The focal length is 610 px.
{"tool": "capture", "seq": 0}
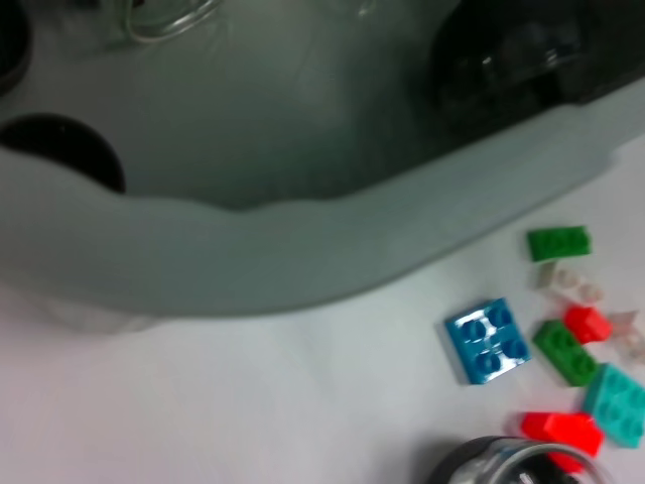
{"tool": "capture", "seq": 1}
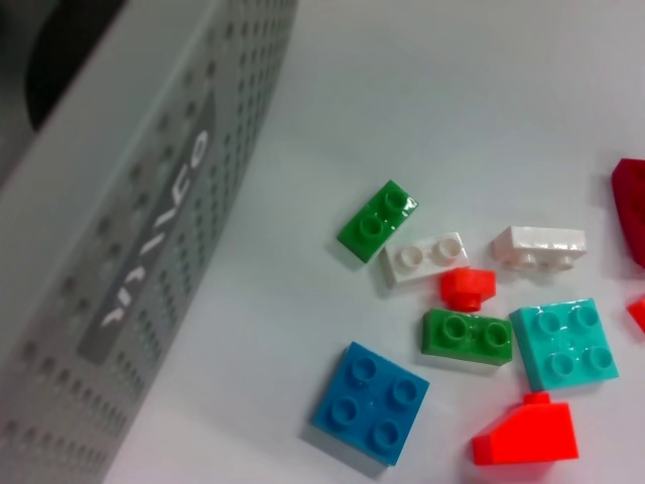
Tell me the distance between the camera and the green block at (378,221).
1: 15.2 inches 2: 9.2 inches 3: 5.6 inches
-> 2: 9.2 inches
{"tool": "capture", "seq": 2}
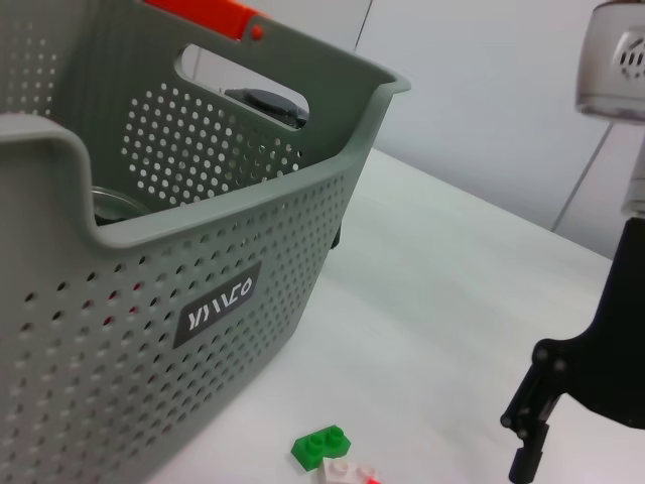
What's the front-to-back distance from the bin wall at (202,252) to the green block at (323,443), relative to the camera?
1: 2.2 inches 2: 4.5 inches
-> 2: 4.5 inches
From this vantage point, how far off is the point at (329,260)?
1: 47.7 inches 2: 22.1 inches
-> 2: 22.1 inches
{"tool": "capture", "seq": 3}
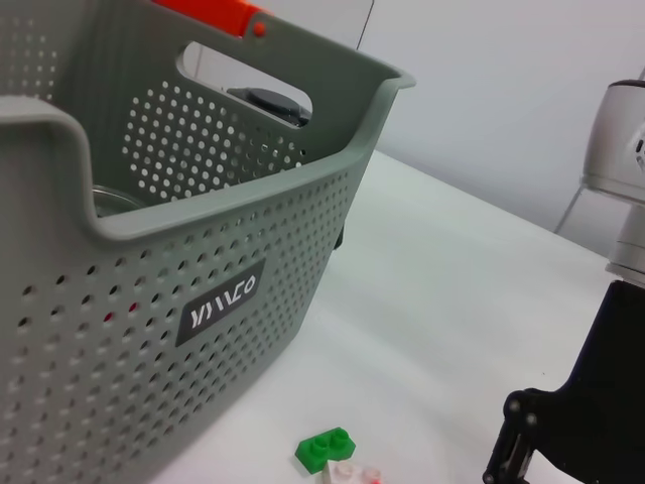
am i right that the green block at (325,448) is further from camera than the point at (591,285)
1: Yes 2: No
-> 2: No
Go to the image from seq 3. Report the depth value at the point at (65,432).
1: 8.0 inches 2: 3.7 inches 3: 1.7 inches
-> 1: 8.0 inches
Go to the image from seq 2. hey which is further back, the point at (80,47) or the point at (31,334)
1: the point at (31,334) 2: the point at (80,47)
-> 2: the point at (80,47)
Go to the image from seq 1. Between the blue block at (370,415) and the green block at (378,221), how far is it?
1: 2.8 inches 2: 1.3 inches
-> 1: 2.8 inches
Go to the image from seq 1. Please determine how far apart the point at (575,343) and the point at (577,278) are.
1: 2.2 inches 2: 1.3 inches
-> 2: 1.3 inches
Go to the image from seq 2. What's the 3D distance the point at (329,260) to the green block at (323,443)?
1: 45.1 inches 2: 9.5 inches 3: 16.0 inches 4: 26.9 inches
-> 2: 9.5 inches
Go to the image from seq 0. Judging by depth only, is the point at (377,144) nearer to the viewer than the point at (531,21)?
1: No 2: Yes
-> 1: No
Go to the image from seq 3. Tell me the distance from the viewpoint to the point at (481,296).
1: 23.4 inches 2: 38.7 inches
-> 1: 23.4 inches
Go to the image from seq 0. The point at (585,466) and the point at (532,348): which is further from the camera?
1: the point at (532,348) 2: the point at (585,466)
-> 1: the point at (532,348)
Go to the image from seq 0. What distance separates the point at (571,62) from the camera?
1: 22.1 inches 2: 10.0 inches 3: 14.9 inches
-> 2: 10.0 inches
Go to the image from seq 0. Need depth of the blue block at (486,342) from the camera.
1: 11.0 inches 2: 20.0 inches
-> 1: 11.0 inches
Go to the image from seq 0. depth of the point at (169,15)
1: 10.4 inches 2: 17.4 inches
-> 1: 10.4 inches
